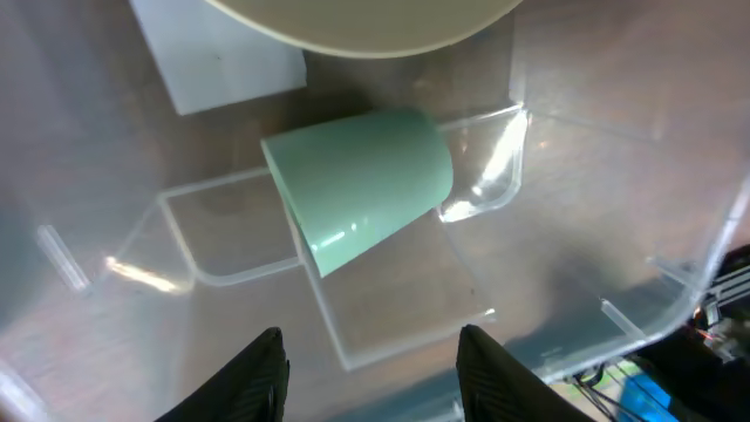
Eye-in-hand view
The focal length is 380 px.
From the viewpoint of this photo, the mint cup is 7.3in away.
